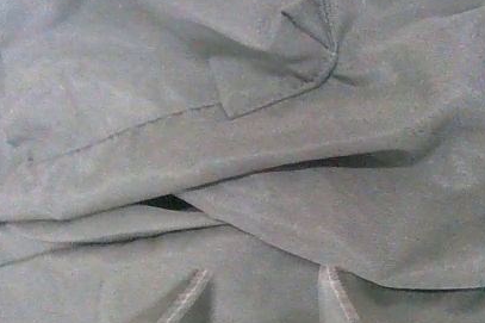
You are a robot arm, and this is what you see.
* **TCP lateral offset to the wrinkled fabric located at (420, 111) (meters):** right 0.06
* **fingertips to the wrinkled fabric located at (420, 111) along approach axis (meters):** 0.06
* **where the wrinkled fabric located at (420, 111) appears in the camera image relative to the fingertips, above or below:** above
